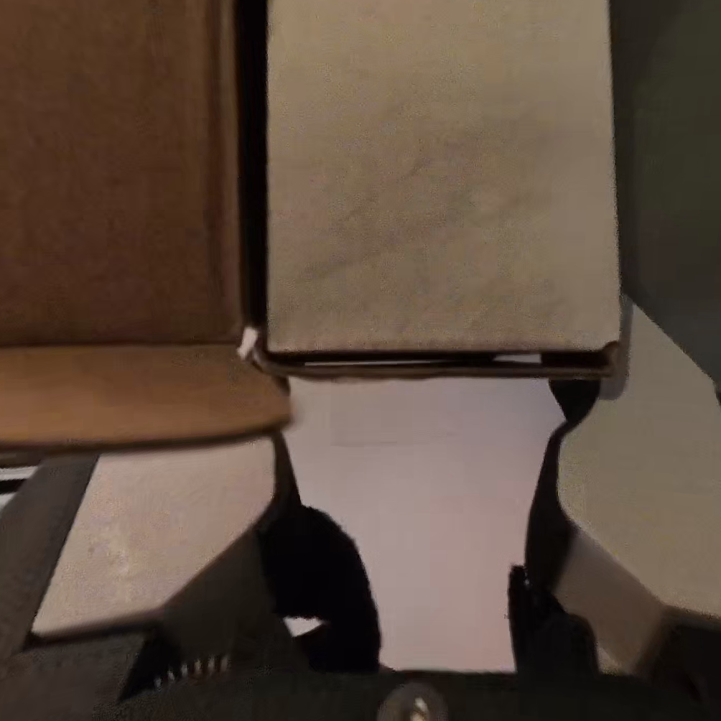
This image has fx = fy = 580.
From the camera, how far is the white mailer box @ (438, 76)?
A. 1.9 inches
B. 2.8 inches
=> B
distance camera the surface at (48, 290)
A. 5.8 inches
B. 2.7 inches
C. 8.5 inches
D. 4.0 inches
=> B
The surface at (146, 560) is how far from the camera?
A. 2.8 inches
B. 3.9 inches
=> A
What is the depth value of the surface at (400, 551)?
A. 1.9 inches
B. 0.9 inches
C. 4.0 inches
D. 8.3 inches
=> D
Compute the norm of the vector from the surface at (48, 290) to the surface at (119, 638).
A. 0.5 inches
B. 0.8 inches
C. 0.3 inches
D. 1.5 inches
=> D
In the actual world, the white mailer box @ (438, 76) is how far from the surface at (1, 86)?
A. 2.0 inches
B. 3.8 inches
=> A
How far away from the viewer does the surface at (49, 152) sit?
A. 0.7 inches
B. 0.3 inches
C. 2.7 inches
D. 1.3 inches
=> C
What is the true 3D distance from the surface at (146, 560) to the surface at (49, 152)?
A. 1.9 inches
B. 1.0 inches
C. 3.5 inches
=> A
